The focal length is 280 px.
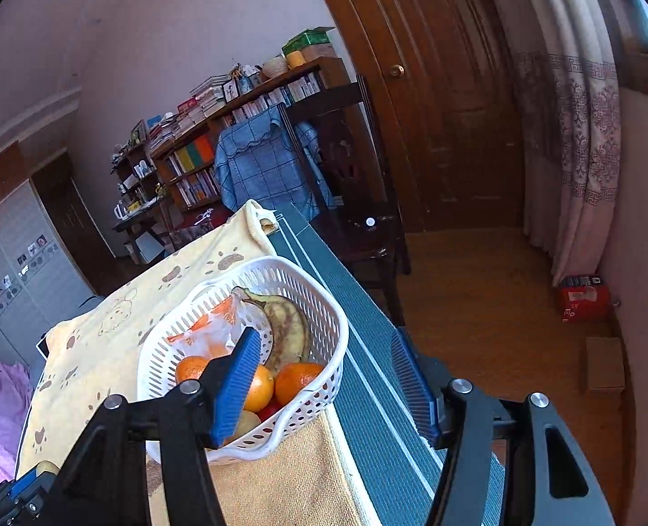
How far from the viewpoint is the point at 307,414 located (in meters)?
0.151

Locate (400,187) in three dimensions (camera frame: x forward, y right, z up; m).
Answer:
(1.477, 0.431, 0.426)

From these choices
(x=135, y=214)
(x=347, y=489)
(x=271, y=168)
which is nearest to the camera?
(x=347, y=489)

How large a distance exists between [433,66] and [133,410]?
1472 mm

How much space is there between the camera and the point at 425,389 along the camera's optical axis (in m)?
0.076

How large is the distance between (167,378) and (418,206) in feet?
5.004

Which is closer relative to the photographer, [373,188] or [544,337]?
[544,337]

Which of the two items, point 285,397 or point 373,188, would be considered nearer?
point 285,397

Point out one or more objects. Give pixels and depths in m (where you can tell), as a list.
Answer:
- cardboard box (604, 365)
- plastic bag (217, 328): 0.224 m
- browned banana (288, 324): 0.215 m
- red box (581, 298)
- basket (281, 265): 0.236 m

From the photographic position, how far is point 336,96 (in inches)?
38.05

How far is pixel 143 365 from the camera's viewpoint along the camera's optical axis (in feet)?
0.622

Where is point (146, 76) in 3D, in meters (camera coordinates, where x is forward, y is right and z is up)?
(1.603, -1.521, 1.599)

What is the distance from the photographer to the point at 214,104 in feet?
4.333

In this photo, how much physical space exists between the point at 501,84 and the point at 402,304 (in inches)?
45.95

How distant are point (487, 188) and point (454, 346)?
865 mm

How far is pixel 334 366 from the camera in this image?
0.442 feet

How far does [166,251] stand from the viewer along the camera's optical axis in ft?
8.757

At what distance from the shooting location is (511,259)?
3.681ft
